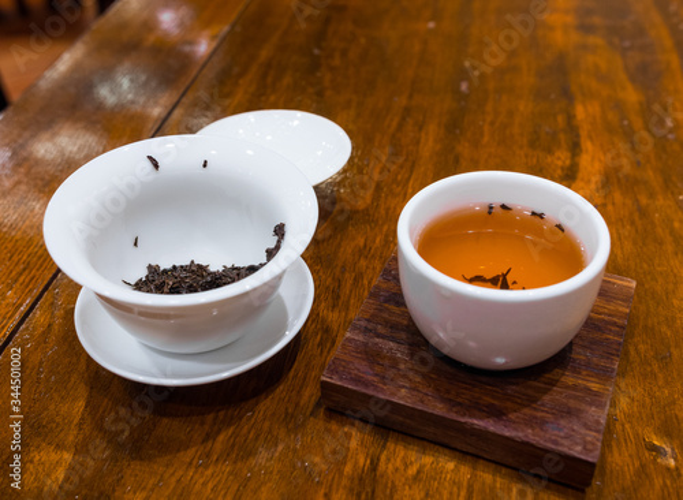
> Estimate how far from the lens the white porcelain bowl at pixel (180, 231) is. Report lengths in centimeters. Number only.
39.8
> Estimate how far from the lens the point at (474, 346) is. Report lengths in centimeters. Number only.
32.3
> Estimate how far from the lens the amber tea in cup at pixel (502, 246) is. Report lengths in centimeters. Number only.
35.7
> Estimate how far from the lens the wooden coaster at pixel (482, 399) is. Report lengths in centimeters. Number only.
32.9
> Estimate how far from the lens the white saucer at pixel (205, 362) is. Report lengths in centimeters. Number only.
34.8
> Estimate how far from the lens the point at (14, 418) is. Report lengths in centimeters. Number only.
34.5
